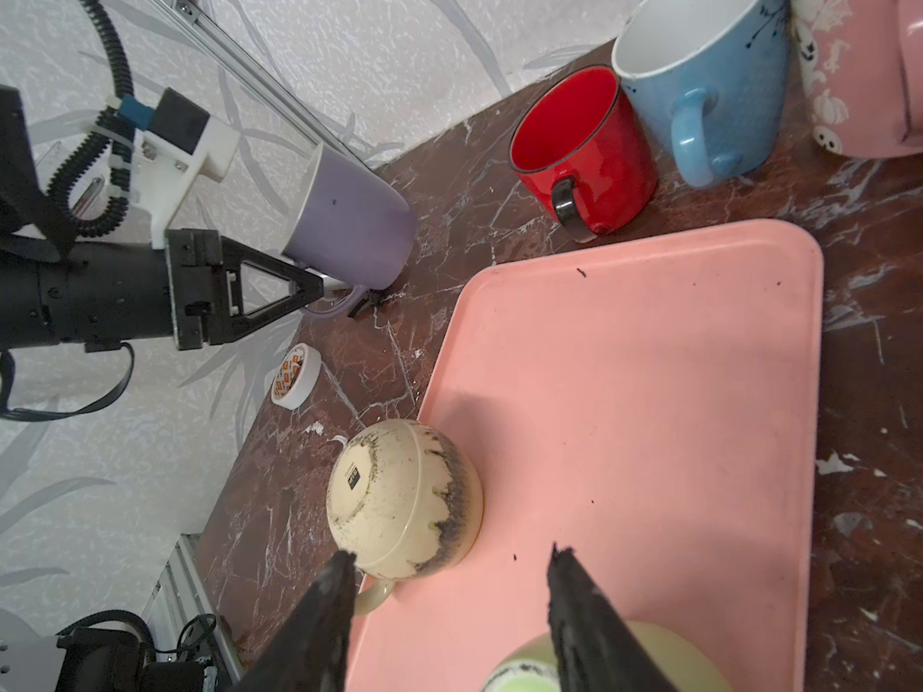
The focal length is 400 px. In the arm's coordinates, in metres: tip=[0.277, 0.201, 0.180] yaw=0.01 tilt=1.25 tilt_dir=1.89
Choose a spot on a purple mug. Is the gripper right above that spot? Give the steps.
Purple mug: at (348, 224)
Spot straight below the gripper: (673, 620)
Gap right in the image: about -0.101 m
Gap up in the image: about 0.224 m
Image right, in the arm's axes = (cos(yaw), sin(yaw)) = (cos(0.01), sin(0.01)) = (1.000, 0.010)
Image up, in the arm's axes = (-sin(yaw), cos(yaw)) = (-0.010, 1.000)
Move = gap right * image right + gap up * image up = -0.101 * (1.000, 0.010) + 0.224 * (-0.010, 1.000) = (-0.103, 0.223) m
Goal = tip + move = (0.277, 0.201) + (-0.103, 0.223) = (0.174, 0.424) m
Distance to move = sqrt((-0.103)^2 + 0.223^2) = 0.246 m
Lined up (within 0.02 m)? 0.246 >= 0.02, so no
